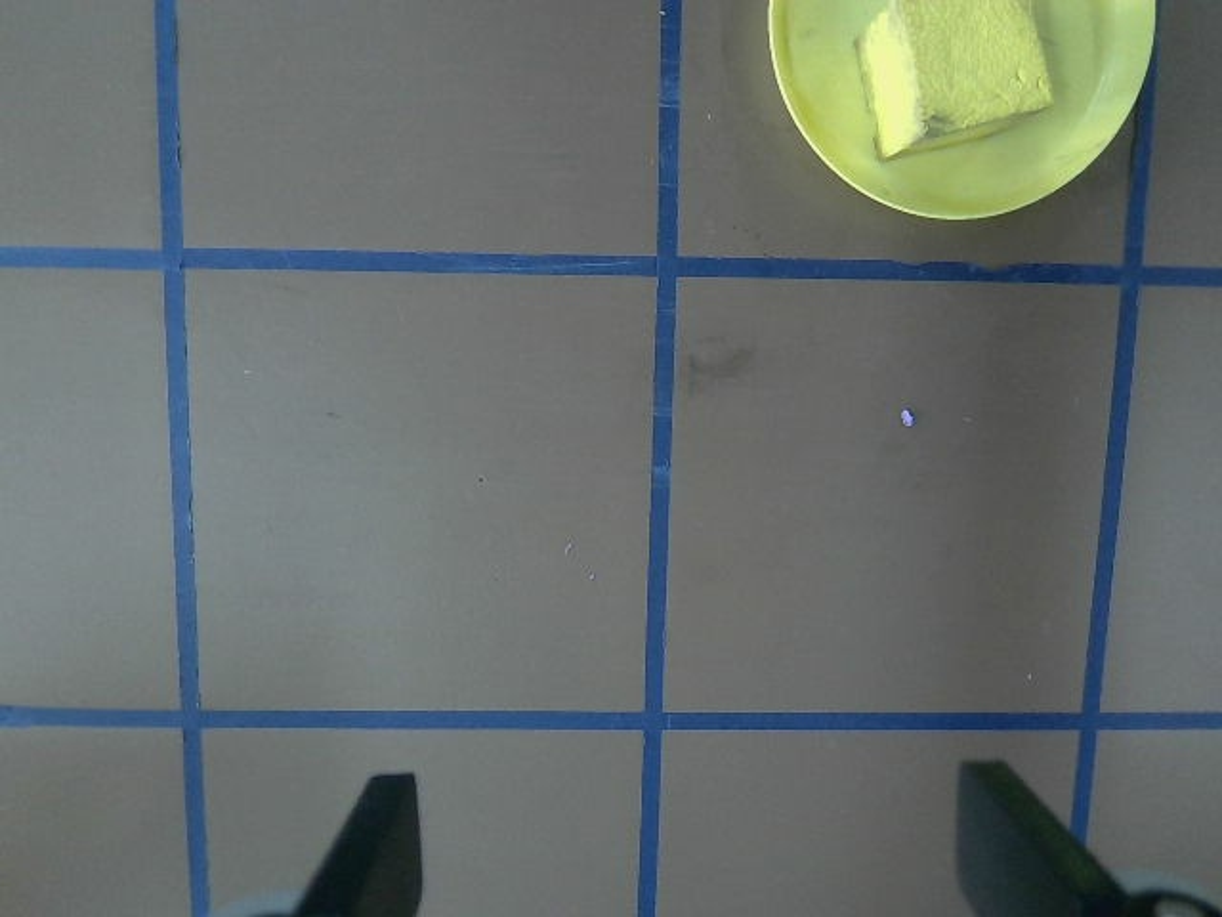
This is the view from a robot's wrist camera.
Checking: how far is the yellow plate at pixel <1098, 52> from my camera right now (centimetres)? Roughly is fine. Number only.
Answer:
43
